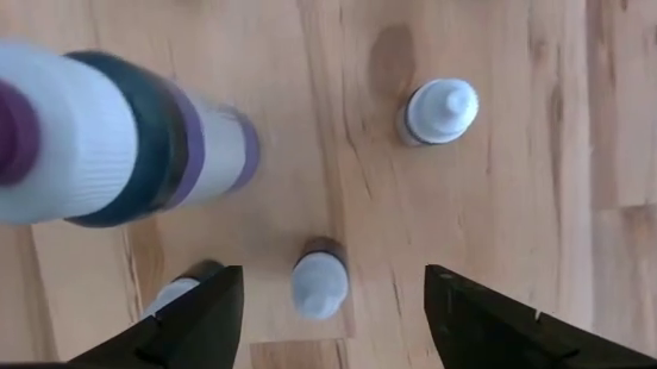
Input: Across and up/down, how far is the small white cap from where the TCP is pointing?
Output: left: 0.5 centimeters and down: 0.5 centimeters
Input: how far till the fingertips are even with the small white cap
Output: 0.6 centimeters
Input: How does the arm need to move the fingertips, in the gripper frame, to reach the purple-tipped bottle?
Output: left: 4.2 centimeters, up: 4.7 centimeters and back: 4.0 centimeters
